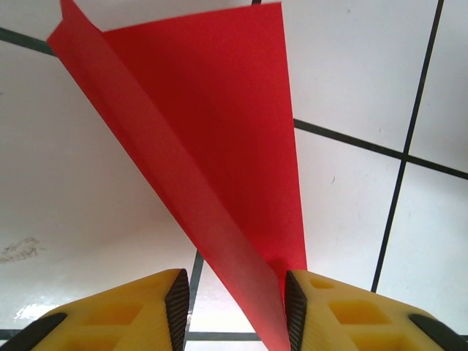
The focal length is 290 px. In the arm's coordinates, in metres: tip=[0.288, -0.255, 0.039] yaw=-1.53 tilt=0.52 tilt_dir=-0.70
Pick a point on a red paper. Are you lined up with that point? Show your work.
Red paper: at (189, 91)
Where the gripper would land: (211, 253)
Error right in the image ≈ -0.008 m
Error up in the image ≈ 0.066 m
Image right, in the arm's axes = (cos(yaw), sin(yaw)) = (cos(-1.53), sin(-1.53)) = (0.041, -0.999)
Image up, in the arm's axes = (-sin(yaw), cos(yaw)) = (0.999, 0.041)
Move = error right * image right + error up * image up = -0.008 * (0.041, -0.999) + 0.066 * (0.999, 0.041) = (0.066, 0.011) m
Target = tip + move = (0.288, -0.255) + (0.066, 0.011) = (0.354, -0.244) m
Length of the move = sqrt(0.066^2 + 0.011^2) = 0.067 m
Lined up (within 0.02 m)? 0.067 >= 0.02, so no
